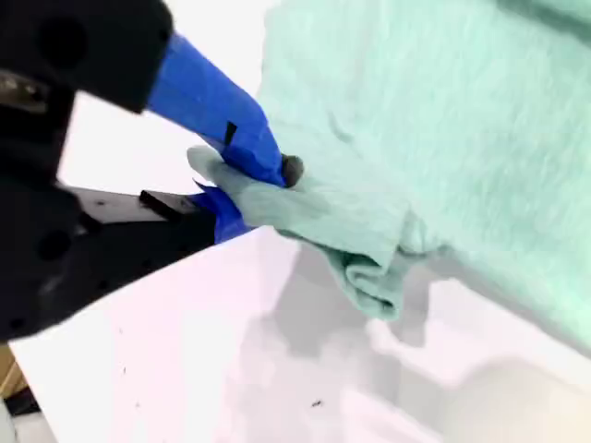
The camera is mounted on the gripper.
**does the camera sit more than 0.11m from point (x=295, y=365)
[A] No
[B] Yes**
B

**Work out how far point (x=112, y=408) is from the camera's viewpoint.
[A] 0.371m
[B] 0.230m
[C] 0.142m
[D] 0.599m**
B

**Which is the more faraway one, point (x=295, y=389) or point (x=209, y=297)?
[A] point (x=209, y=297)
[B] point (x=295, y=389)**
A

**what depth is point (x=373, y=412) at
[A] 0.040m
[B] 0.137m
[C] 0.074m
[D] 0.022m**
B

**I'd like the distance from the camera to point (x=311, y=277).
[A] 0.346m
[B] 0.072m
[C] 0.759m
[D] 0.158m**
D

**How far into the scene is point (x=310, y=399), counting from the camera?
[A] 0.152m
[B] 0.315m
[C] 0.106m
[D] 0.219m**
A

